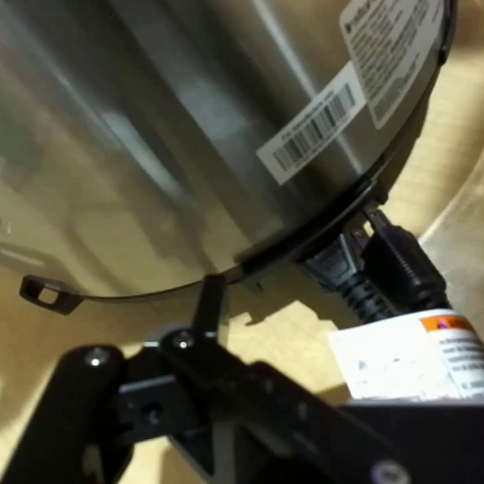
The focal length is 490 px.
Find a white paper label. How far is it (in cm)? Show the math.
Pixel: (288, 152)
Edges: (269, 170), (359, 83)
Size in the image = √((359 − 269)² + (170 − 83)²) = 125 px
True size ≈ 4.0 cm
Depth = focal length × true size ÷ size in the image = 490 × 4.0 ÷ 125 = 15.7 cm
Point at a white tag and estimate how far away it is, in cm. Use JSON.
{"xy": [414, 357], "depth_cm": 14.5}
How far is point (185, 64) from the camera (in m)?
0.119
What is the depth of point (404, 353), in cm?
14.7
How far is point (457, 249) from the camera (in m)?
0.209
